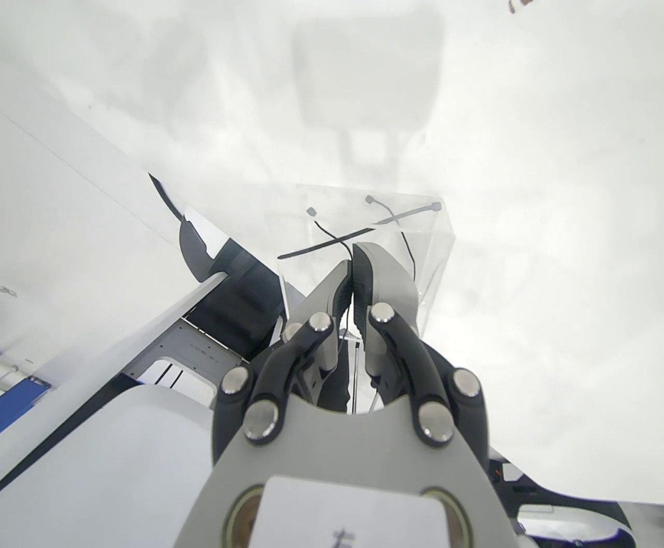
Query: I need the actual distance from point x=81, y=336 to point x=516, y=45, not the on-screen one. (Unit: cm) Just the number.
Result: 328.8
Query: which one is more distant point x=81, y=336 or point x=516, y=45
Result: point x=81, y=336
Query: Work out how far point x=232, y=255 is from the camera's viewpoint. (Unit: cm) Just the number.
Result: 64.4
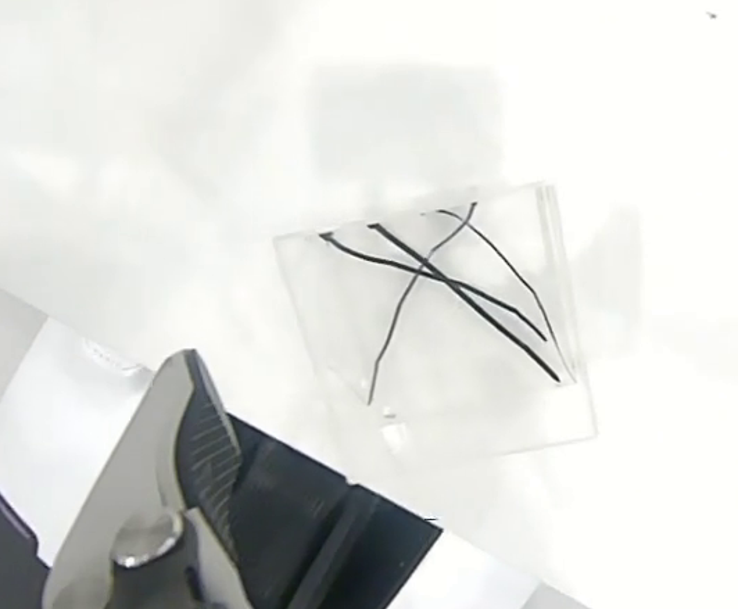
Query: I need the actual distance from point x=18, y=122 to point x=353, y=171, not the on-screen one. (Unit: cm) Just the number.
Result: 12.3
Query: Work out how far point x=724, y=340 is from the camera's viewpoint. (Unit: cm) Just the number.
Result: 22.3
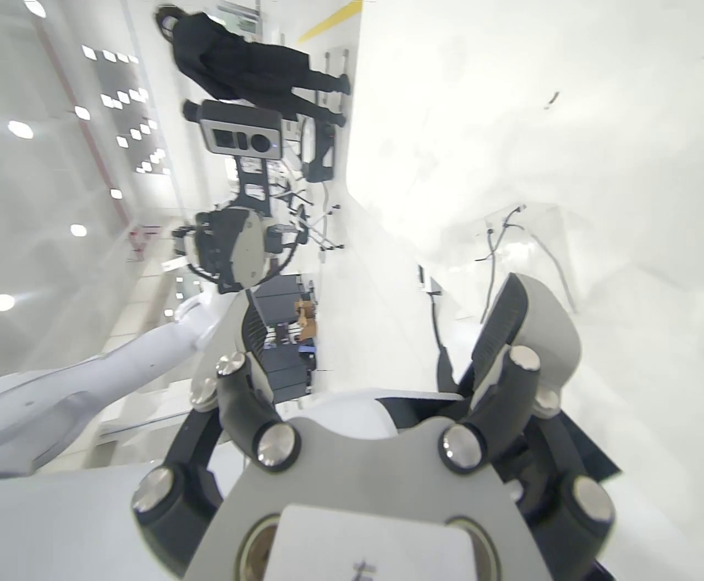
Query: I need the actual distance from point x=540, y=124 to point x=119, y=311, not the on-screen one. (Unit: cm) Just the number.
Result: 764.1
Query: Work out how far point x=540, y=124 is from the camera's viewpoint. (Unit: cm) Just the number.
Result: 20.0
